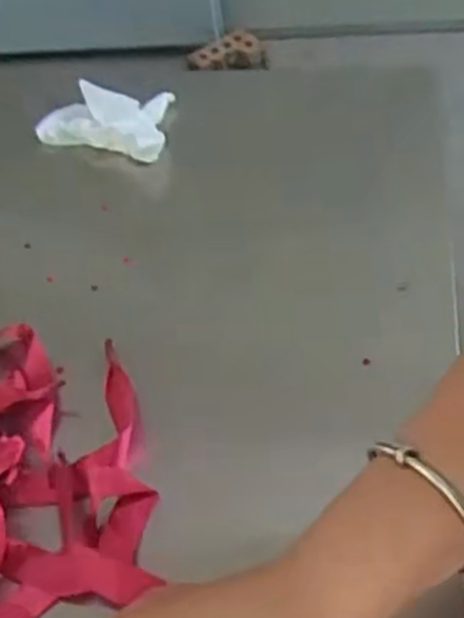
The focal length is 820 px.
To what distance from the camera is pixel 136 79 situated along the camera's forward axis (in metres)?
2.120

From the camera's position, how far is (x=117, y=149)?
2.130ft

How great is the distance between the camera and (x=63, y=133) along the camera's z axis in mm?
664

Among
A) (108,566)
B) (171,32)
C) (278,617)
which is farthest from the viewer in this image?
(171,32)

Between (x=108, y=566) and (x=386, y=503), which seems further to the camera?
(x=108, y=566)

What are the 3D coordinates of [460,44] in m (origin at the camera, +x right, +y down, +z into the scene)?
(0.576, -0.666, 2.085)

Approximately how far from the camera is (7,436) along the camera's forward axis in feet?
1.552

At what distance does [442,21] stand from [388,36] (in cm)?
14.1

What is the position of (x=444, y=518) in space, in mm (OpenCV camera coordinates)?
(75, 75, 290)

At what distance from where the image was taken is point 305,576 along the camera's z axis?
28.1cm

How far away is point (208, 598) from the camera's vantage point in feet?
0.947

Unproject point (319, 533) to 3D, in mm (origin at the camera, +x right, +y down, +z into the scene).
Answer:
(31, 80, 291)

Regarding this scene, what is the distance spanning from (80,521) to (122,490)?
4.1 cm

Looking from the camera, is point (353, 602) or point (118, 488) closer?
point (353, 602)

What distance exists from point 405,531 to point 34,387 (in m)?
0.300

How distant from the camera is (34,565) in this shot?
447 mm

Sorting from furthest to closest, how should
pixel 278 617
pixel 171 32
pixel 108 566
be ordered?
pixel 171 32 → pixel 108 566 → pixel 278 617

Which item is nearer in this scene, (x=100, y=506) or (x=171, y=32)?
(x=100, y=506)

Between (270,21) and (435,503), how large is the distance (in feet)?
6.984

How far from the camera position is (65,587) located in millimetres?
431

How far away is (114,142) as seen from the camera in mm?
647

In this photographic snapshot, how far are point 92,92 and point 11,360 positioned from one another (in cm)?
25.6

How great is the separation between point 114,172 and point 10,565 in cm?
34.2
